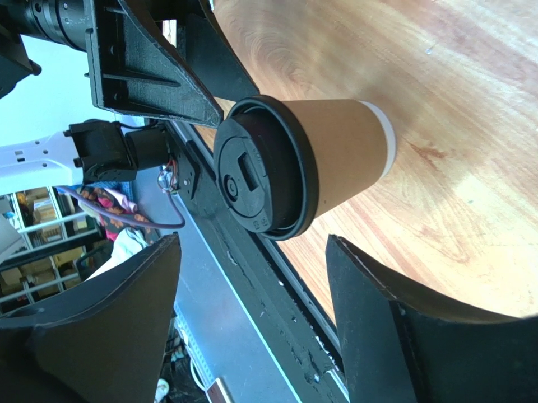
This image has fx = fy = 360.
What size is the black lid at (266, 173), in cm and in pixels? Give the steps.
Physical span ≈ 8.5 cm
Endpoints: (247, 98), (283, 239)
Span in pixels = sqrt((283 - 247)^2 + (239 - 98)^2) = 146 px
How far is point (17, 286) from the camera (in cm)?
391.1
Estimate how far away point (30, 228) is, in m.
3.800
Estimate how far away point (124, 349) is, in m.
0.087
